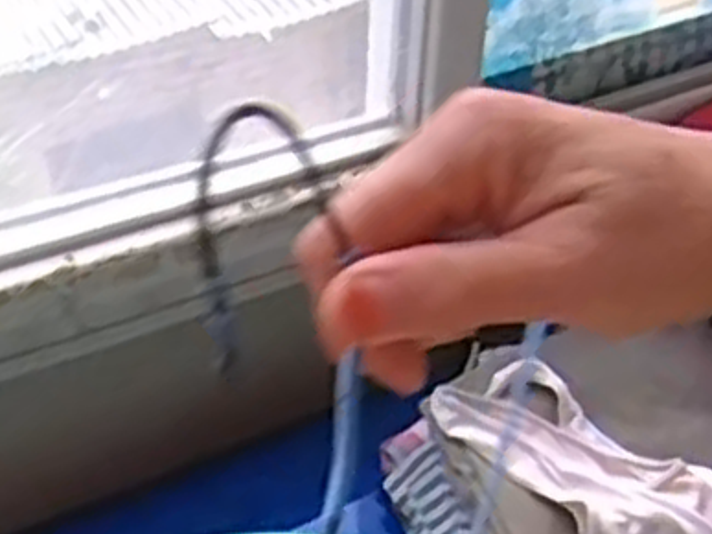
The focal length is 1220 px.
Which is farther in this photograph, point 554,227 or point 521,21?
point 521,21

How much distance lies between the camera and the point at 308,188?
0.93 metres

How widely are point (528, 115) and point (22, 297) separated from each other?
2.031ft

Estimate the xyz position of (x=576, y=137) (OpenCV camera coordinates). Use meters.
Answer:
(0.055, -0.032, 0.300)

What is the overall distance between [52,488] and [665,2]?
664mm

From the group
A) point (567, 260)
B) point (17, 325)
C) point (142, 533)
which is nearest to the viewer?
point (567, 260)

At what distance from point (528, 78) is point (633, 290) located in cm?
77.8

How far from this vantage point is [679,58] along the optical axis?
3.693 feet

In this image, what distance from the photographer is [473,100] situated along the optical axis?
0.30m

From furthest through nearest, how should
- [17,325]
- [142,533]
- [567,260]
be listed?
[142,533] > [17,325] > [567,260]

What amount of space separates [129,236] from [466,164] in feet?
2.01

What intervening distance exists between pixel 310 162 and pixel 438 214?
2.127 ft

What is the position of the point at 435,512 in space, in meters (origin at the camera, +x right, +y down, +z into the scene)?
(0.060, 0.183, 0.924)

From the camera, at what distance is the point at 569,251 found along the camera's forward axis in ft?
0.94

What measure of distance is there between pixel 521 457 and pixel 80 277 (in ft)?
1.09

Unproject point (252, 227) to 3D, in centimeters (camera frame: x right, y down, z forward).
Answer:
(-7.4, -2.9, 90.7)

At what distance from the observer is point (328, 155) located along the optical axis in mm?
953

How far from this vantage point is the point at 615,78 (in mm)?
1117

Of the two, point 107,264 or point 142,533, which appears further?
point 142,533

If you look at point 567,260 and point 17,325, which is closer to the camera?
point 567,260

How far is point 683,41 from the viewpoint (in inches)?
44.15

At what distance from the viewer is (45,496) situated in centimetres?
98.2

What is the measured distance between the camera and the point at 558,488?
0.84m
